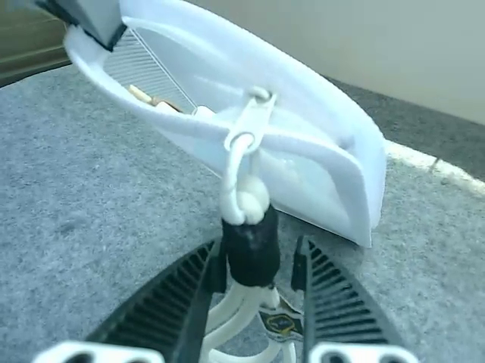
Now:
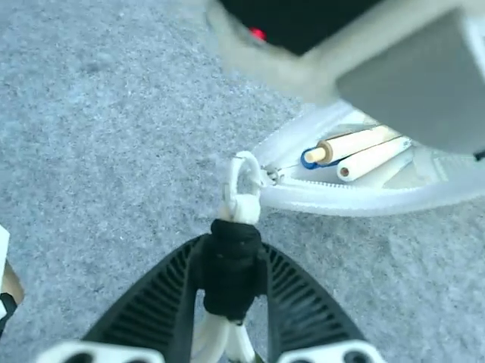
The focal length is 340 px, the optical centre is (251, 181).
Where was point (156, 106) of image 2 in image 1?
[133, 255]
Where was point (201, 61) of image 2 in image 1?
[177, 196]
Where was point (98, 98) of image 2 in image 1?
[73, 260]
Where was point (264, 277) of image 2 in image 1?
on the gripper
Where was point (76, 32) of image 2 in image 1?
[51, 193]
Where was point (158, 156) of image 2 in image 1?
hidden
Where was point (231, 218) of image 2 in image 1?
moved
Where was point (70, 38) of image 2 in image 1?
[46, 200]
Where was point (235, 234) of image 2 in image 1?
moved
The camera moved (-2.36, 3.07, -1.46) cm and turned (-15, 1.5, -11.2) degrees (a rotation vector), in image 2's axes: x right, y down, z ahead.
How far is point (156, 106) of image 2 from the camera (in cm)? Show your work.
Same point in image 1: (133, 255)
Lens distortion: small
Without the rotation = (133, 255) rotated by (15, -1.5, 11.2) degrees = (121, 141)
Shift in x = 121 − 156 = -35 px
Pixels from centre = 121 − 251 = -130 px
Depth = (focal length × move right − pixels from centre × move ahead) ÷ shift = (340 × (-2.36) − (-130) × (-1.46)) ÷ (-35) = (-802.4 − 189.8) ÷ (-35) = -992.2 ÷ (-35) = 28.3 cm
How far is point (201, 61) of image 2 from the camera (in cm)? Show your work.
Same point in image 1: (177, 196)
Lens distortion: small
Without the rotation = (177, 196) rotated by (15, -1.5, 11.2) degrees = (173, 90)
Shift in y = 90 − 61 = 29 px
Pixels from centre = 90 − 181 = -91 px
Depth = (focal length × move down − pixels from centre × move ahead) ÷ shift = (340 × 3.07 − (-91) × (-1.46)) ÷ 29 = (1043.8 − 132.86) ÷ 29 = 910.94 ÷ 29 = 31.4 cm
